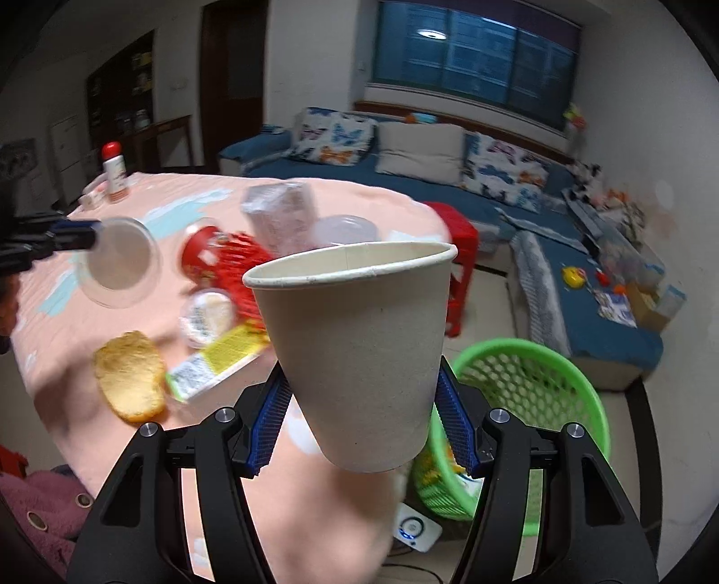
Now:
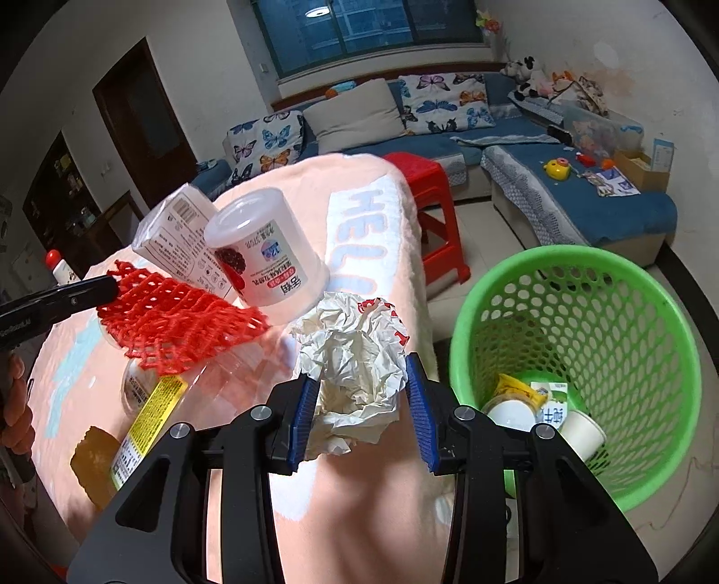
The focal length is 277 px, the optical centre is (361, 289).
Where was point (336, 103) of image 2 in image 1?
[411, 130]
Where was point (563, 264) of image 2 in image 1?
[537, 359]
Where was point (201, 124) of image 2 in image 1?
[283, 89]
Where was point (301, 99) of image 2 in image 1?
[382, 111]
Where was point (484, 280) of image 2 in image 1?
[478, 346]
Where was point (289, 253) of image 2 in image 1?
hidden
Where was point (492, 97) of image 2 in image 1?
[548, 186]
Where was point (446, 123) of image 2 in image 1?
[498, 192]
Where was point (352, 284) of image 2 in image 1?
hidden
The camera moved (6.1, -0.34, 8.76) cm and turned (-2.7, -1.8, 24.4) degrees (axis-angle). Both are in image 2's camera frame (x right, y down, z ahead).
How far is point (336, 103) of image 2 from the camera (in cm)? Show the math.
In image 1: (411, 130)
Lens distortion: too large to triangulate
Estimated depth ≈ 149.9 cm
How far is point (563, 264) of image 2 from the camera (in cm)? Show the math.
In image 1: (537, 359)
Lens distortion: too large to triangulate
Estimated depth ≈ 24.4 cm
